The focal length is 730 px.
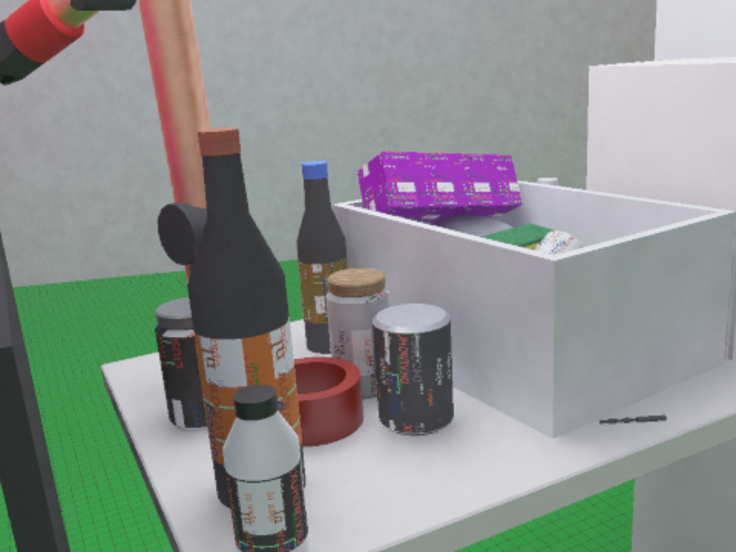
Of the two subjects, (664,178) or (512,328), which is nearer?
(512,328)

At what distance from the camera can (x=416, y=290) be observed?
0.81m

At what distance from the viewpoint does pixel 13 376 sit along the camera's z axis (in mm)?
385

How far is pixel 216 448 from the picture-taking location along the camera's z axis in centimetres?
58.7

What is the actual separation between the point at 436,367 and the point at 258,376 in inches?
7.35

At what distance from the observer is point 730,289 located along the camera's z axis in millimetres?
791

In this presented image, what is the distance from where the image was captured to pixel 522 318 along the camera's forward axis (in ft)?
2.21

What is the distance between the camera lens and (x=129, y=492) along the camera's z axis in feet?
6.25

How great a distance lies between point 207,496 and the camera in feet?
2.03

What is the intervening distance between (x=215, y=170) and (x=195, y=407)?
0.922 feet

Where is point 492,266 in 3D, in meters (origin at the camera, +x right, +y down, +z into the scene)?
(0.118, -0.009, 0.694)

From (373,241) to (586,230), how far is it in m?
0.27

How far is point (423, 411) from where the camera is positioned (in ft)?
2.24

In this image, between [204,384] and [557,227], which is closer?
[204,384]

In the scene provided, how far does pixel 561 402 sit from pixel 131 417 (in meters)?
0.44

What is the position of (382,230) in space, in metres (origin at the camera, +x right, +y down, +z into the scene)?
(0.017, -0.052, 0.848)

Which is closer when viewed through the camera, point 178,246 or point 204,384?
point 204,384

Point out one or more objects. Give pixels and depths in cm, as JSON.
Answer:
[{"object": "jar", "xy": [354, 319], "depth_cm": 74.6}, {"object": "can", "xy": [413, 368], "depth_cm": 67.0}, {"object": "bottle", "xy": [236, 302], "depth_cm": 54.2}]
